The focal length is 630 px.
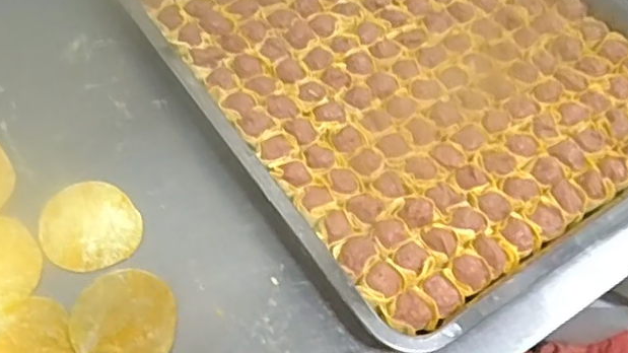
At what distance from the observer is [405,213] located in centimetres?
51.0

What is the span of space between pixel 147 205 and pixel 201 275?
3.12 inches

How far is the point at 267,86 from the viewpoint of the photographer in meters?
0.561

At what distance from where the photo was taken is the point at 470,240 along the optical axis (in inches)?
19.74

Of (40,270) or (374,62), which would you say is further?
(374,62)

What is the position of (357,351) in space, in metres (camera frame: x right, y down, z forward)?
(0.032, 0.133, 0.476)

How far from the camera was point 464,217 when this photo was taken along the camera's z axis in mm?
511

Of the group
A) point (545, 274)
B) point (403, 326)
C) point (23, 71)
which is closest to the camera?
point (403, 326)

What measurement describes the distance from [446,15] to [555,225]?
228 mm

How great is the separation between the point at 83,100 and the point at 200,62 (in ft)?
0.382

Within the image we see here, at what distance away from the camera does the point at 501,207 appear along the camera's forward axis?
52.2cm

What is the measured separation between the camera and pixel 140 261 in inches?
19.51

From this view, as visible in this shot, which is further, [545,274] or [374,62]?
[374,62]

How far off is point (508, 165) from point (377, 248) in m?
0.137

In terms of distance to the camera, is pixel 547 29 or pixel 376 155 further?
pixel 547 29

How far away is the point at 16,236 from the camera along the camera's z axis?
1.626 feet

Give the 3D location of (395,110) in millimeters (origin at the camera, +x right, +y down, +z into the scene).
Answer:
(69, -57, 561)

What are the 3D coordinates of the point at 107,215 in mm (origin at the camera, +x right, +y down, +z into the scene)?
(-174, 33, 512)

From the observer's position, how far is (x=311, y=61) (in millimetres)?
582

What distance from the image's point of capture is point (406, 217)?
507 millimetres

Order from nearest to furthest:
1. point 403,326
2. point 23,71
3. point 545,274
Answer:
point 403,326 < point 545,274 < point 23,71

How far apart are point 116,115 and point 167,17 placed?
106 millimetres

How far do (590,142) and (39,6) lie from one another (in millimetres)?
542
